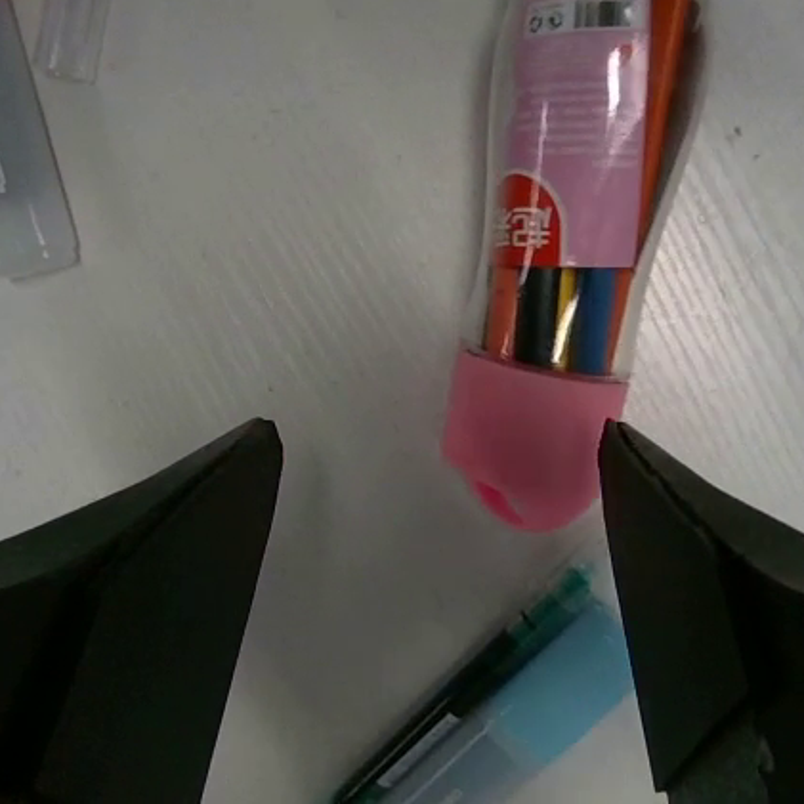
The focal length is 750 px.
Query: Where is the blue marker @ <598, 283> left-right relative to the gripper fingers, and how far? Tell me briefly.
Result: Approximately 34 millimetres right.
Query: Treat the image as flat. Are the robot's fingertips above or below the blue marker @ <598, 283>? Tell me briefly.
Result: The robot's fingertips appear below the blue marker @ <598, 283> in the image.
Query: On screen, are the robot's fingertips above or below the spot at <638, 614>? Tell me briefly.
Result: In the picture, the robot's fingertips are above the spot at <638, 614>.
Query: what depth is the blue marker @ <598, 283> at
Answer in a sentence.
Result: It's about 164 millimetres away.
